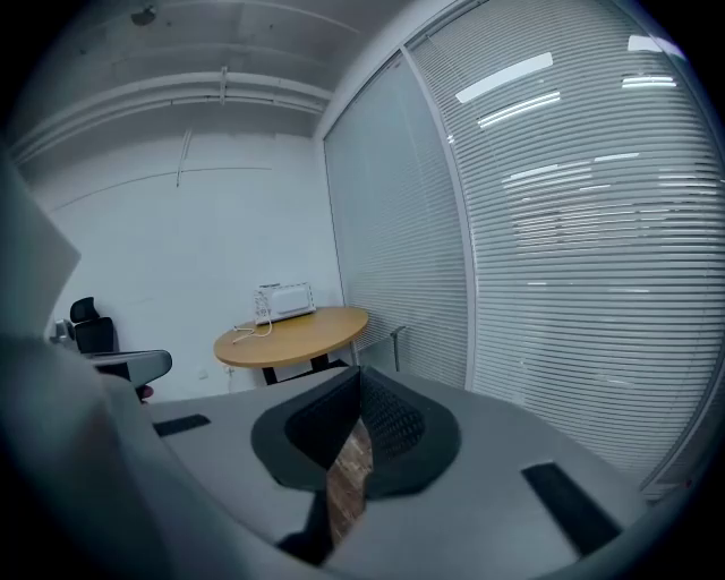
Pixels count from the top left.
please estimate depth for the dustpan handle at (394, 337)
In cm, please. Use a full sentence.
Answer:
The dustpan handle at (394, 337) lies at roughly 94.4 cm from the camera.
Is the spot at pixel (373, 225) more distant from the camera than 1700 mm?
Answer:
nope
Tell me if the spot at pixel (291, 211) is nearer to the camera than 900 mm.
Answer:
nope
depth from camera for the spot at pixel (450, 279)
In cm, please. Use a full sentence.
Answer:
The camera sees the spot at pixel (450, 279) at a depth of 66.4 cm.
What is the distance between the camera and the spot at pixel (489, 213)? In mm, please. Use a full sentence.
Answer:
Measured from the camera, the spot at pixel (489, 213) is 484 mm away.
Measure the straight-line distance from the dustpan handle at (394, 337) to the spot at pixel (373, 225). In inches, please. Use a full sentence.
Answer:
The vector from the dustpan handle at (394, 337) to the spot at pixel (373, 225) has a length of 26.2 in.
